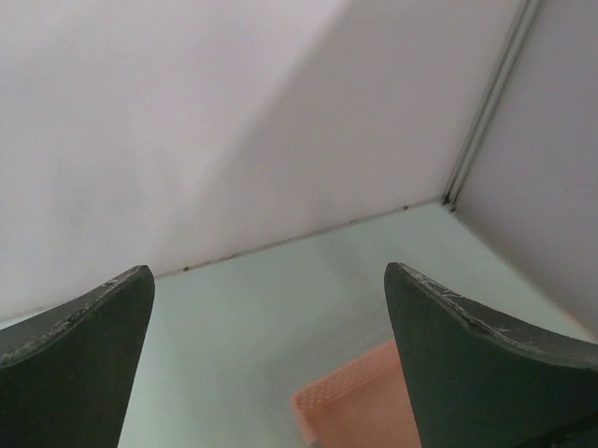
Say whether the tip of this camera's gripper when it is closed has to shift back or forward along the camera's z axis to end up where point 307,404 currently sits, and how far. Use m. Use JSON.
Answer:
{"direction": "forward", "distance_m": 0.418}

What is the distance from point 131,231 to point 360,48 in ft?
1.625

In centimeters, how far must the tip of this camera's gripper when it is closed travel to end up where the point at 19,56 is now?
49.6

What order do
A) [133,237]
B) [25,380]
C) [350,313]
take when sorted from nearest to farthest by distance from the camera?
[25,380] < [133,237] < [350,313]

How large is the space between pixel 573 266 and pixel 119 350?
3.016 feet

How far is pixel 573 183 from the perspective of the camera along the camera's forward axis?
2.556 ft

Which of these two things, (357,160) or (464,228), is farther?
(464,228)

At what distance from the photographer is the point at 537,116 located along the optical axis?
0.806m

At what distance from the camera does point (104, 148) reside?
57.0cm

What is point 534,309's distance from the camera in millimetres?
787

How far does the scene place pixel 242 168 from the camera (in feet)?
2.318

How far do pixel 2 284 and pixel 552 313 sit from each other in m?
0.982

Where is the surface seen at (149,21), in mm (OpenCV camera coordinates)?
(-191, -257, 495)

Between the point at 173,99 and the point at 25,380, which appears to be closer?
the point at 25,380

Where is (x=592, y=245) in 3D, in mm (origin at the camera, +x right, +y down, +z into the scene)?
(542, 39, 776)

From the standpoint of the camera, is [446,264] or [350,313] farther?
[446,264]

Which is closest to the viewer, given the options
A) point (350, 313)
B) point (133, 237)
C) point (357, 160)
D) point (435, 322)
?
point (435, 322)

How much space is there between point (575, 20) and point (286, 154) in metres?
0.536

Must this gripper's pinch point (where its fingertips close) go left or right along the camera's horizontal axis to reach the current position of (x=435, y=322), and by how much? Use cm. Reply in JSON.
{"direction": "right", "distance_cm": 4.7}

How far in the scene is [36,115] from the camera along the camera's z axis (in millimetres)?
502

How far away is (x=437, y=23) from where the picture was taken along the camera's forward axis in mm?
702

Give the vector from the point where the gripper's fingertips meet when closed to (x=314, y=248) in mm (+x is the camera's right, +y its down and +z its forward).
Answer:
(43, 34, 716)

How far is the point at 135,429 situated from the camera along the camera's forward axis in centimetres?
55.9

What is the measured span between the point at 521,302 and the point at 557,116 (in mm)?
356

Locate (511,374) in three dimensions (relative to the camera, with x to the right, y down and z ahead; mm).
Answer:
(38, 27, 74)

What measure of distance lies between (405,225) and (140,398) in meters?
0.654

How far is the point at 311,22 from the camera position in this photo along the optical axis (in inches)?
23.48
